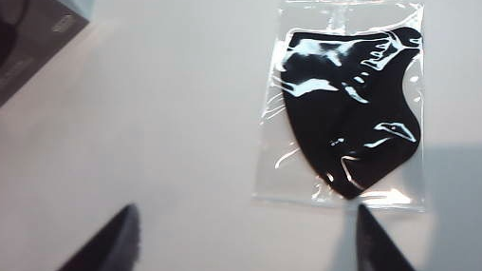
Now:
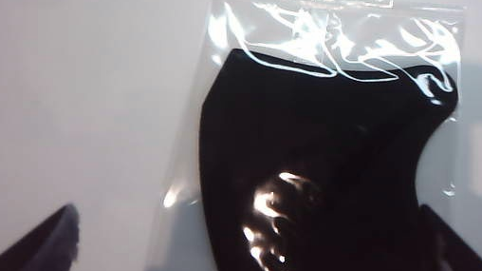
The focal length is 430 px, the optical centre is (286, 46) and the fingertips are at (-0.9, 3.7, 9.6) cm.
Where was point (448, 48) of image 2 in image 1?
[415, 16]
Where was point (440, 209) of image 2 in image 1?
[414, 109]
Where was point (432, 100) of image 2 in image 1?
[408, 46]
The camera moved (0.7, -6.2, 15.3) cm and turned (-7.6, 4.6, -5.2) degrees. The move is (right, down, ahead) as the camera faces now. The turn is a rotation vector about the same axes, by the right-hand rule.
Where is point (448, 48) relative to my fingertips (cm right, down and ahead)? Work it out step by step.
Match in image 1: (415, 16)
Lens distortion: small
Without the rotation = (415, 16) rotated by (7.6, -4.6, 5.2) degrees = (385, -31)
Parallax in y = -31 − 48 = -79 px
Pixels from centre = -31 − 46 = -77 px
Depth = (focal length × move down − pixels from centre × move ahead) / parallax = (430 × (-6.2) − (-77) × 15.3) / (-79) = (-2666 − (-1178.1)) / (-79) = -1487.9 / (-79) = 18.8 cm
Right of the camera = (x − centre x) × depth / focal length = (448 − 286) × 18.8 / 430 = 7.1 cm
Down from the camera = (y − centre y) × depth / focal length = (48 − 46) × 18.8 / 430 = 0.1 cm
Offset = (right, down, depth) − fingertips = (7.1, 0.1, 18.8) − (-0.9, 3.7, 9.6) = (8.0, -3.6, 9.2) cm
Would closing now pinch that exact spot? no
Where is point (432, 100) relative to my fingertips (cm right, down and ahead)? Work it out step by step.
Match in image 1: (408, 46)
Lens distortion: small
Without the rotation = (408, 46) rotated by (7.6, -4.6, 5.2) degrees = (374, -1)
Parallax in y = -1 − 100 = -101 px
Pixels from centre = -1 − 46 = -47 px
Depth = (focal length × move down − pixels from centre × move ahead) / parallax = (430 × (-6.2) − (-47) × 15.3) / (-101) = (-2666 − (-719.1)) / (-101) = -1946.9 / (-101) = 19.3 cm
Right of the camera = (x − centre x) × depth / focal length = (432 − 286) × 19.3 / 430 = 6.6 cm
Down from the camera = (y − centre y) × depth / focal length = (100 − 46) × 19.3 / 430 = 2.4 cm
Offset = (right, down, depth) − fingertips = (6.6, 2.4, 19.3) − (-0.9, 3.7, 9.6) = (7.5, -1.3, 9.7) cm
Would closing now pinch that exact spot? no
